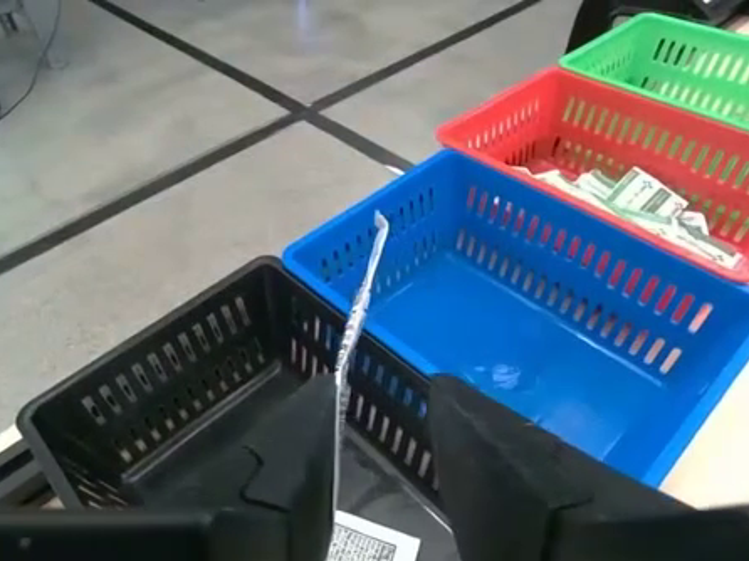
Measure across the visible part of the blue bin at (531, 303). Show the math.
Real size ≈ 15.2 cm
Edge pixels: (350, 209), (720, 396)
Apparent size = √((720 - 350)² + (396 - 209)²) = 415 px
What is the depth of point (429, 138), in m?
1.98
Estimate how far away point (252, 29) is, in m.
2.77
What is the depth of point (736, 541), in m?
0.04
